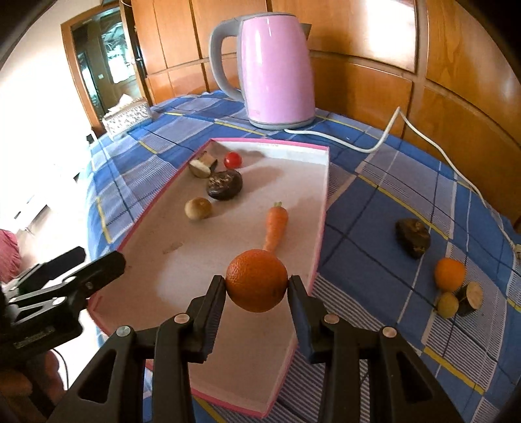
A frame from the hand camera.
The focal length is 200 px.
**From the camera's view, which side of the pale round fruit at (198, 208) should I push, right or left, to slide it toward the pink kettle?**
left

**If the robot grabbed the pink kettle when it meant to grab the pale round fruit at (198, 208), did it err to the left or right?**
right

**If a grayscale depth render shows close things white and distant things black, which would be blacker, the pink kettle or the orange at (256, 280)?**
the pink kettle

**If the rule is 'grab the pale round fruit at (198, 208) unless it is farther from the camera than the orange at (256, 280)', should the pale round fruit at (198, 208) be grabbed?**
no

